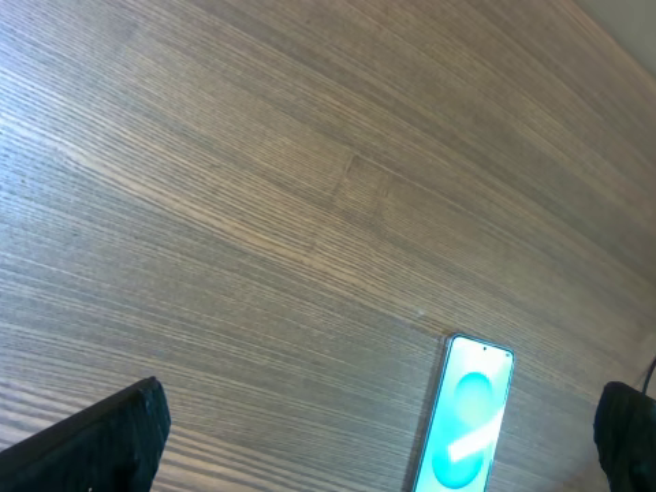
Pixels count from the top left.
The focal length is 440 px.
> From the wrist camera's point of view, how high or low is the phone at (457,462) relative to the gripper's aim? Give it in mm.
243 millimetres down
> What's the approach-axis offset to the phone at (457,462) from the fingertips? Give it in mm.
174 millimetres
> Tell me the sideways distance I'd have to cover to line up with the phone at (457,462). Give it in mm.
56 millimetres right
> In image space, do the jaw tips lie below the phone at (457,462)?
no
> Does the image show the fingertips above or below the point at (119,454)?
above
